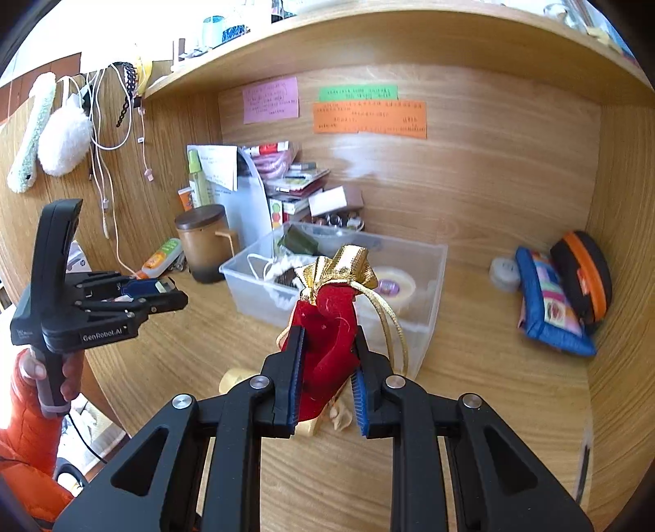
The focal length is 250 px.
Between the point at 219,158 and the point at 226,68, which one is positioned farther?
the point at 219,158

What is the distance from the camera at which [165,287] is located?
224mm

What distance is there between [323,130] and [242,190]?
7.28 inches

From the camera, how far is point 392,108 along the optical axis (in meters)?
0.338

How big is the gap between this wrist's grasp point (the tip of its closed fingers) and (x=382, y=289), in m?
0.145

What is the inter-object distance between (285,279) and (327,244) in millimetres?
112

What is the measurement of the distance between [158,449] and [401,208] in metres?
0.453

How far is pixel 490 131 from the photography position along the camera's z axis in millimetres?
280

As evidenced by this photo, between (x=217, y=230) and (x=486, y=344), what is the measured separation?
0.410 metres

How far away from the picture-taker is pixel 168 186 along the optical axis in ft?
1.448

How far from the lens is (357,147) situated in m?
0.406

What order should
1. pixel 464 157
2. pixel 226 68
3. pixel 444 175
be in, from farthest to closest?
pixel 444 175
pixel 464 157
pixel 226 68

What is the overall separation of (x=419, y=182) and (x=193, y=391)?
0.445 metres

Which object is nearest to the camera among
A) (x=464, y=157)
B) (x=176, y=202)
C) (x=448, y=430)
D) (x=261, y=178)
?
(x=448, y=430)

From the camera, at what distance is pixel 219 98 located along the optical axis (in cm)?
46.5

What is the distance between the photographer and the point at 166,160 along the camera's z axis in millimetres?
415

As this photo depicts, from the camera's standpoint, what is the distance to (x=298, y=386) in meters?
0.081

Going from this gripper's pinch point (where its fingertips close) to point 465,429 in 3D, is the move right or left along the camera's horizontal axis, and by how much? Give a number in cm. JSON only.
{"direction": "right", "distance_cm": 3.9}

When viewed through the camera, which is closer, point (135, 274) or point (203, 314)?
point (203, 314)

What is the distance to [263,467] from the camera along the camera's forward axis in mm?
166

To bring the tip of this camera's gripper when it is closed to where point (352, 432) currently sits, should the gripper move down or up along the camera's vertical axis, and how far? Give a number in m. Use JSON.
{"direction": "down", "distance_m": 0.108}

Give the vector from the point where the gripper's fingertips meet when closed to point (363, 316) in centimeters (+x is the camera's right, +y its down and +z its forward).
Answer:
(3.7, 0.5, 10.4)

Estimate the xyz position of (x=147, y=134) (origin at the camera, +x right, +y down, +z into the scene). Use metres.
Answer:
(-0.347, -0.273, 0.352)

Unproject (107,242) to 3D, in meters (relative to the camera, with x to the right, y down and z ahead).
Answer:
(-0.408, -0.056, 0.345)

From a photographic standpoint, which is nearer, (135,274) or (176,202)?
(135,274)

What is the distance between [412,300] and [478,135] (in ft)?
0.942

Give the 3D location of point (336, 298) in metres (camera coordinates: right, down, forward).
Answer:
(0.005, 0.011, 0.108)
